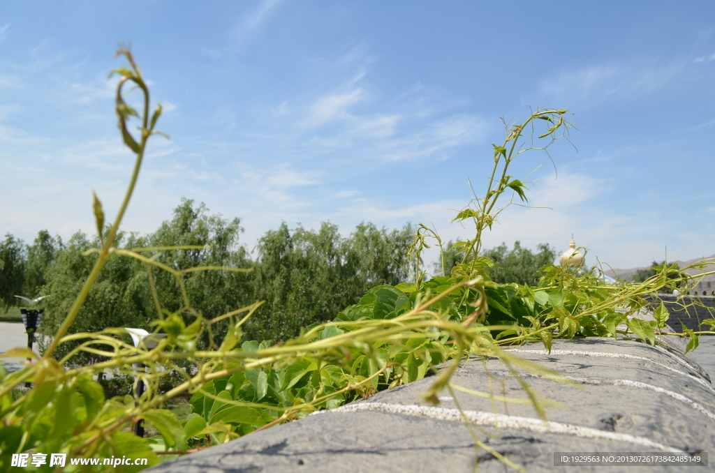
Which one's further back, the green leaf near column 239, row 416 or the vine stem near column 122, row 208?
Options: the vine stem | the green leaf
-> the green leaf
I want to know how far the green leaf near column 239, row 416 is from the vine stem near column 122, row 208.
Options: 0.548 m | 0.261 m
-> 0.261 m
